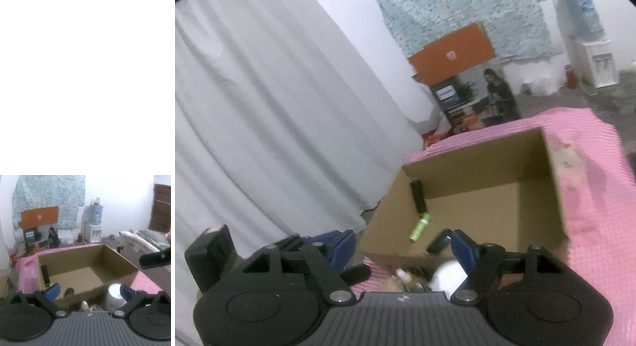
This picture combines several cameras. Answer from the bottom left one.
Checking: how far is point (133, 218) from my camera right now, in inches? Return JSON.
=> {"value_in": 85.1}
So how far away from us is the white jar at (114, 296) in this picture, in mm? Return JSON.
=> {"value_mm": 205}
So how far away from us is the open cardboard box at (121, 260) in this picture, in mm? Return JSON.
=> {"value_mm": 356}
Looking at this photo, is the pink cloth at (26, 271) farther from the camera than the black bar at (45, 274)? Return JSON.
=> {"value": true}
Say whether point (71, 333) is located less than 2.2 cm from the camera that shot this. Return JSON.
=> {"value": false}
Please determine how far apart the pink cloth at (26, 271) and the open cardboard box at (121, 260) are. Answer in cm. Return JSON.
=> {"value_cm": 41.9}
